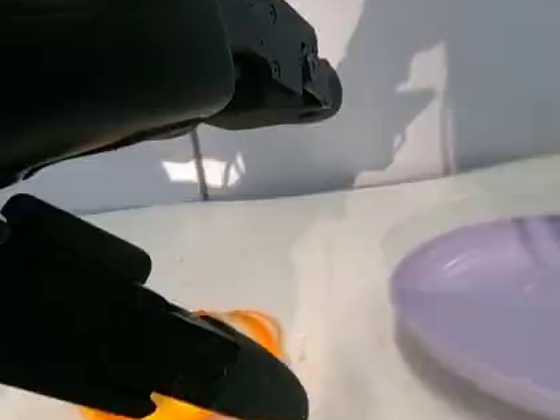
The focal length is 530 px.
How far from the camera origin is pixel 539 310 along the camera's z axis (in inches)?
12.02

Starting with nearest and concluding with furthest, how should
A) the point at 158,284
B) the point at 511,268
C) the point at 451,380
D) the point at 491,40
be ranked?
1. the point at 451,380
2. the point at 511,268
3. the point at 158,284
4. the point at 491,40

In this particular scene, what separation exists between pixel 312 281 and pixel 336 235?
0.088 meters

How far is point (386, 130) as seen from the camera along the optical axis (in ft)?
1.921

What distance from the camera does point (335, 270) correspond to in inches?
15.78

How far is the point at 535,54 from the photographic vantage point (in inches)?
22.48

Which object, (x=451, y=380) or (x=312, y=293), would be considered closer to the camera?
(x=451, y=380)

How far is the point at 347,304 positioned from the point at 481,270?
0.291 feet

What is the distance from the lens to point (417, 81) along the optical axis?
568 millimetres

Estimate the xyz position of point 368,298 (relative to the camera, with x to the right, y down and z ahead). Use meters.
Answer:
(0.059, 0.060, 0.355)

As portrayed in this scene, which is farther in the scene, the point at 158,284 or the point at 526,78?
the point at 526,78

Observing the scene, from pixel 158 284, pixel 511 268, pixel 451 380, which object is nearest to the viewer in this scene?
pixel 451 380

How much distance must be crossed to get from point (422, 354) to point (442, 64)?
0.372 m

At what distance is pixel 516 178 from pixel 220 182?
31.2 cm

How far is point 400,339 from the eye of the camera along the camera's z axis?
30.5cm

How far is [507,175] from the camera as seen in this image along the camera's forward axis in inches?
22.47

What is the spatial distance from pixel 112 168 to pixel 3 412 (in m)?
0.361

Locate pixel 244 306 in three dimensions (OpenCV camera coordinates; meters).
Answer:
(-0.025, 0.068, 0.363)

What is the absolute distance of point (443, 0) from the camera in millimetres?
539

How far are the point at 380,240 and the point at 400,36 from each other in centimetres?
22.9

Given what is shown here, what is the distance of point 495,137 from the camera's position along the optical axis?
1.977ft

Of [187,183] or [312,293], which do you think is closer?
[312,293]

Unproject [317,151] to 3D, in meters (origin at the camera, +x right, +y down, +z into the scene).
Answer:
(0.041, -0.064, 0.587)
